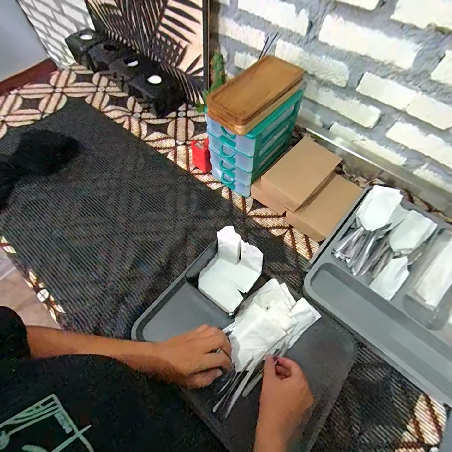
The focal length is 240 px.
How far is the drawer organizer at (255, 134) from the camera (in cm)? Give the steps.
Edge pixels: (248, 67), (248, 196)
True span ≈ 30.7 cm
Span in pixels = 196 − 67 = 129 px
Depth = focal length × true span ÷ span in pixels = 240 × 30.7 ÷ 129 = 57.1 cm
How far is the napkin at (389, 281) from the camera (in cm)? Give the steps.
Edge pixels: (407, 257), (378, 294)
True span ≈ 9.9 cm
Span in pixels = √((407 − 378)² + (294 − 257)²) = 47 px
Depth = focal length × true span ÷ span in pixels = 240 × 9.9 ÷ 47 = 50.6 cm
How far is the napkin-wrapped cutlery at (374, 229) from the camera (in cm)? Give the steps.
Edge pixels: (398, 190), (350, 271)
True span ≈ 21.0 cm
Span in pixels = √((398 − 350)² + (271 − 190)²) = 94 px
Depth = focal length × true span ÷ span in pixels = 240 × 21.0 ÷ 94 = 53.6 cm
